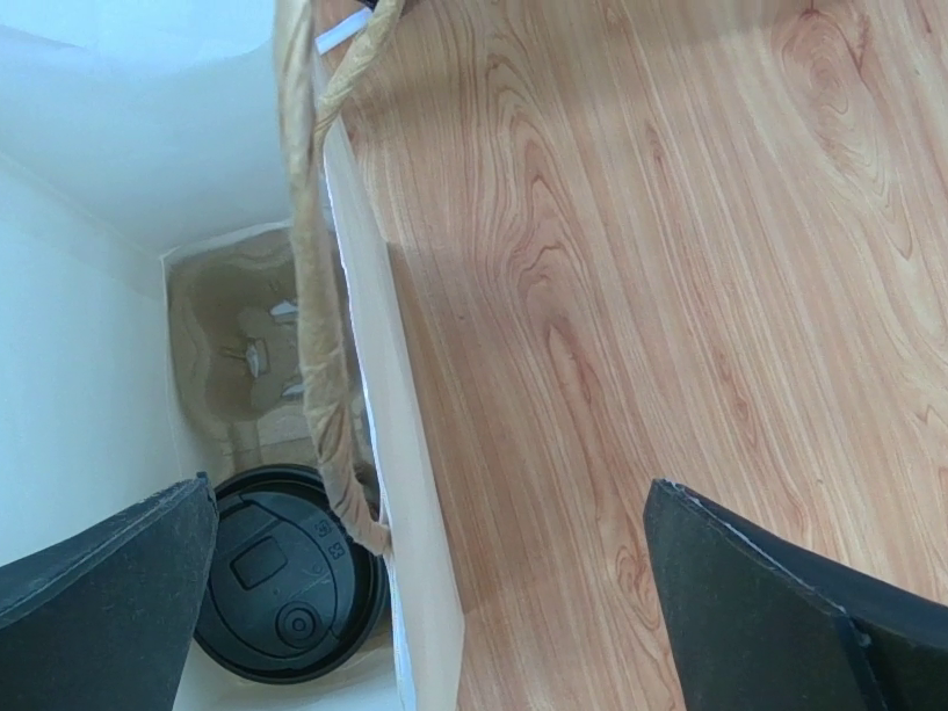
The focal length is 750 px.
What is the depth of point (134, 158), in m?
0.264
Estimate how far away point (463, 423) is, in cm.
40.9
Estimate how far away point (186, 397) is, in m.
0.394
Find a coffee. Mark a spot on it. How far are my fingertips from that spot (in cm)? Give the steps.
Where the fingertips would meet: pixel (427, 501), depth: about 14.9 cm
Coffee: pixel (288, 600), depth: about 29.5 cm
Forward = object depth - fingertip depth = 29.5 - 14.9 = 14.6 cm
Right of the fingertips: about -5.5 cm
Down from the fingertips: about 5.6 cm
Total distance = sqrt(forward^2 + right^2 + down^2) = sqrt(14.6^2 + (-5.5)^2 + 5.6^2) = 16.6 cm
